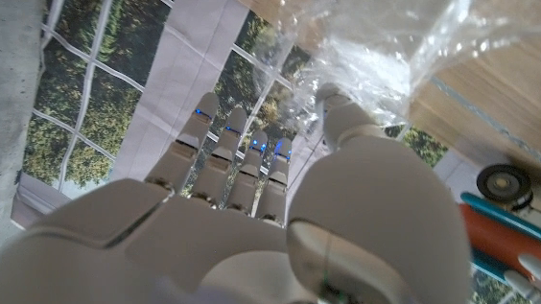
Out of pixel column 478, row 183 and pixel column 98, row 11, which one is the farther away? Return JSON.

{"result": "pixel column 98, row 11"}

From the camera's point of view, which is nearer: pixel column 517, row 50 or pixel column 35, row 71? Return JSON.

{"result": "pixel column 517, row 50"}

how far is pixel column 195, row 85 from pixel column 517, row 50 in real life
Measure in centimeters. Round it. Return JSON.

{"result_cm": 52}

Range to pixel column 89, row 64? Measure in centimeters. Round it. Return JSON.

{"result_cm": 52}

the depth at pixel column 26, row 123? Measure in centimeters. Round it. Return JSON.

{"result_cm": 57}

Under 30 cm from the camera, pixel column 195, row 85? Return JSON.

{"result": false}

